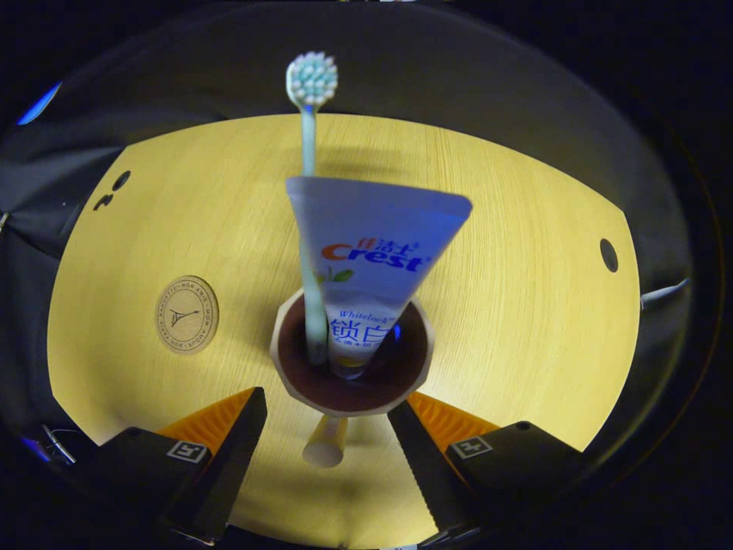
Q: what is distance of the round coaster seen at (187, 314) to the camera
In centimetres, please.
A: It's roughly 21.0 cm from the lens.
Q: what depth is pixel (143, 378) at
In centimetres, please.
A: 18.4 cm, roughly.
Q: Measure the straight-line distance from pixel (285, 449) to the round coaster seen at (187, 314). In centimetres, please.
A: Looks like 19.7 cm.
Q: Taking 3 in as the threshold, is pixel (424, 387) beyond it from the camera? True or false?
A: True
